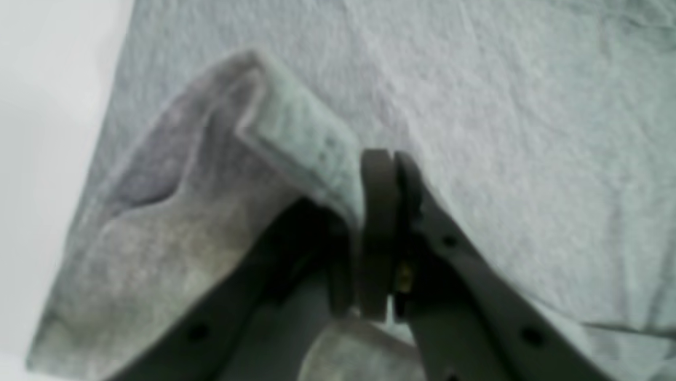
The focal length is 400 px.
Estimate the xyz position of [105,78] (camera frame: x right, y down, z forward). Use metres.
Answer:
(-0.108, -0.052, 0.194)

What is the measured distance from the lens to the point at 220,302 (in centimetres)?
7.1

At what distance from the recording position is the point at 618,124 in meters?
0.305

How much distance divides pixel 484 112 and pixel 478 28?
0.239ft

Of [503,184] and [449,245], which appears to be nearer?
[449,245]

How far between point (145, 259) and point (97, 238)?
0.020 metres

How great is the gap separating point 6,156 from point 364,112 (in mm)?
166

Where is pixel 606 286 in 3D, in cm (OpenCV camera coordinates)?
(17.6, 6.3, 24.4)

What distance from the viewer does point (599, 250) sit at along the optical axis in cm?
25.1

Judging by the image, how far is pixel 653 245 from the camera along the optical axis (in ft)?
0.889

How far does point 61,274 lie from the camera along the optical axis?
0.523 ft

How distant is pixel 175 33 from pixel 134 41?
2.0 cm

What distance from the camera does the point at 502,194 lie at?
24.3cm

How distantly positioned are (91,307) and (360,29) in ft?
0.678

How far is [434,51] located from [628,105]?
19.0cm

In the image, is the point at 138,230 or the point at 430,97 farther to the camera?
the point at 430,97

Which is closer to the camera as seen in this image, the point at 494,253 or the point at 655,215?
the point at 494,253

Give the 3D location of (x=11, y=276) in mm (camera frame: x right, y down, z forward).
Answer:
(-123, 33, 155)

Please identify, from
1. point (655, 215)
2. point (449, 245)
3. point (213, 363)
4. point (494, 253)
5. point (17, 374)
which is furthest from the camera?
point (655, 215)

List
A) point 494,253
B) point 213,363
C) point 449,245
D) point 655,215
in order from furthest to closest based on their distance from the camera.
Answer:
point 655,215
point 494,253
point 449,245
point 213,363

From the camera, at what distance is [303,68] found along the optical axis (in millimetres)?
231

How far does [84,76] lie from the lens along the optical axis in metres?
0.191

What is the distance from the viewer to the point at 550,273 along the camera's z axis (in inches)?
9.24
